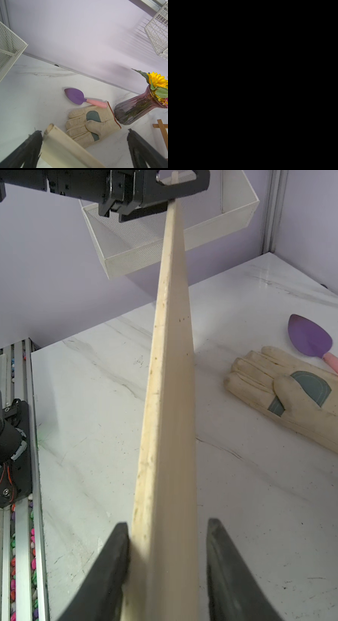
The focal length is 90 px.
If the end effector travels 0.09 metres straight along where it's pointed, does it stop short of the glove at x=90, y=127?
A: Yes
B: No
A
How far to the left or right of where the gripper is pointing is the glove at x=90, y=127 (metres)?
Right 0.017 metres
